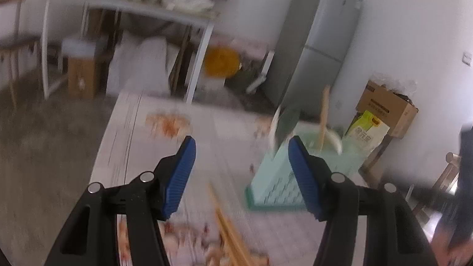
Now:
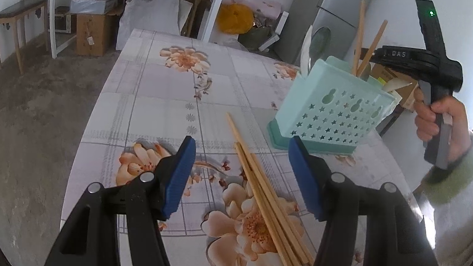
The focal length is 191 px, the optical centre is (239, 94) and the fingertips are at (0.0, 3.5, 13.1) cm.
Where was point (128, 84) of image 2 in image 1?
[119, 154]
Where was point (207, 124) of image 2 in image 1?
[189, 191]
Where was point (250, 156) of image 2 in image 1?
[227, 220]
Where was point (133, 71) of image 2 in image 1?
[122, 139]
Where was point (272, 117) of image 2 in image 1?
[249, 182]
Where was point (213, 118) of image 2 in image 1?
[194, 184]
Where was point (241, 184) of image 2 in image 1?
[219, 245]
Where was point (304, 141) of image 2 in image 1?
[276, 206]
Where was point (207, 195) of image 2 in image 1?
[191, 254]
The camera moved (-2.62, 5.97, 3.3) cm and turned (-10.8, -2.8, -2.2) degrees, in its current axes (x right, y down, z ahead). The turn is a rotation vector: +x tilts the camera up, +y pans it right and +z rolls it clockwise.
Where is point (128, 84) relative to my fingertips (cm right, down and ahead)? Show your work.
In image 1: (119, 154)
Lens distortion: too large to triangulate
Depth: about 26.6 cm
Right of the camera: about -17.8 cm
Down from the camera: about -1.5 cm
From the fingertips = (right, down, depth) - fingertips = (-17.8, -1.5, 26.6) - (0.0, 3.5, 13.1) = (-17.8, -5.0, 13.5) cm
Between the fingers? no
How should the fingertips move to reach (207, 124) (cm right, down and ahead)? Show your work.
In image 1: (189, 191)
Lens distortion: too large to triangulate
Depth: about 26.4 cm
Right of the camera: about -4.6 cm
Down from the camera: about 4.3 cm
From the fingertips = (right, down, depth) - fingertips = (-4.6, 4.3, 26.4) - (0.0, 3.5, 13.1) = (-4.6, 0.8, 13.3) cm
Between the fingers? no
